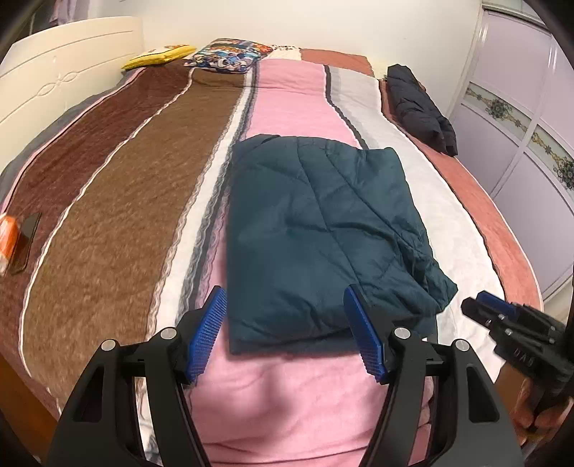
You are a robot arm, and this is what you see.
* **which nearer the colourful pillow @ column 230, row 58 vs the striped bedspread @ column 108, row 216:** the striped bedspread
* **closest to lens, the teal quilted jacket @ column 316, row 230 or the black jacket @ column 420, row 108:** the teal quilted jacket
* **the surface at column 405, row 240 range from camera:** 20.7 centimeters
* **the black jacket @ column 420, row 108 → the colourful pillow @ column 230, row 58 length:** 96.6 centimeters
